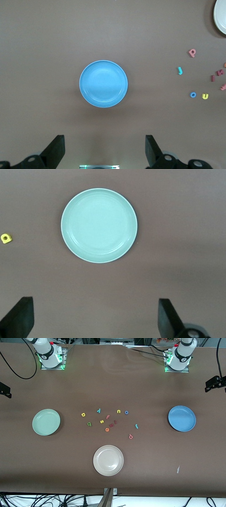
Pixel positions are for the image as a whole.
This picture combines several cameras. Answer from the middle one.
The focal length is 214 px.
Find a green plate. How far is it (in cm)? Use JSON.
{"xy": [98, 225], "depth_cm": 57.6}
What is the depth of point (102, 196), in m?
0.556
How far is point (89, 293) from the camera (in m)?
0.618
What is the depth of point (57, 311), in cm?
63.1
